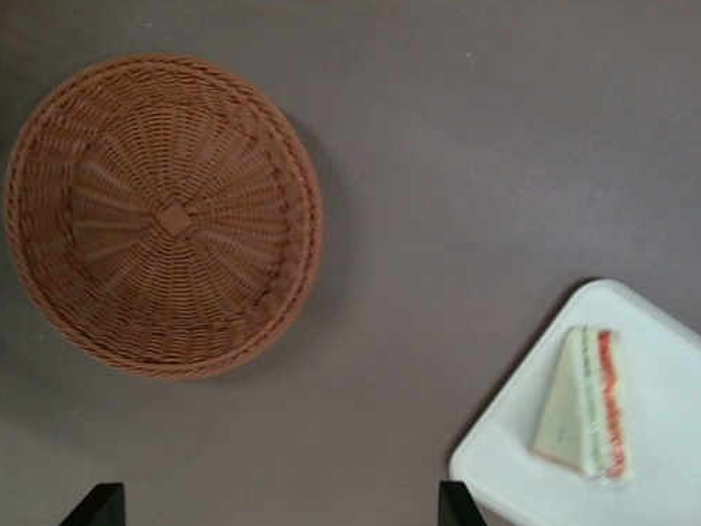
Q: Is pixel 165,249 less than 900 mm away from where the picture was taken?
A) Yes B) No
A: A) Yes
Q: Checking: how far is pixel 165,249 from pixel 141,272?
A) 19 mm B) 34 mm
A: B) 34 mm
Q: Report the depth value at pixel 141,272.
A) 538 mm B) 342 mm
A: A) 538 mm
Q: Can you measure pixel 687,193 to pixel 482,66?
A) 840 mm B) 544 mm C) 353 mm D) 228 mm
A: D) 228 mm
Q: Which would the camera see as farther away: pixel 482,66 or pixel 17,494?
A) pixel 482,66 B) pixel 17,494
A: B) pixel 17,494
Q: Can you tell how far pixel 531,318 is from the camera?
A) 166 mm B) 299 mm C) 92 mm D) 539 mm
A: D) 539 mm
